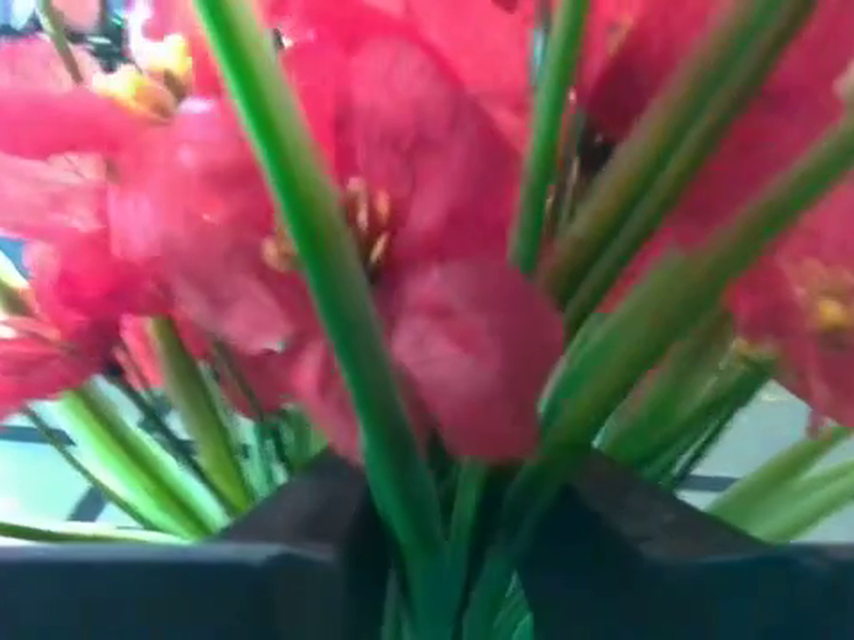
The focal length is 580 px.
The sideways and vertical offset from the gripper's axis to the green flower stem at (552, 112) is one centimetre to the right and six centimetres up.
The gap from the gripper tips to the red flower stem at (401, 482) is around four centimetres.
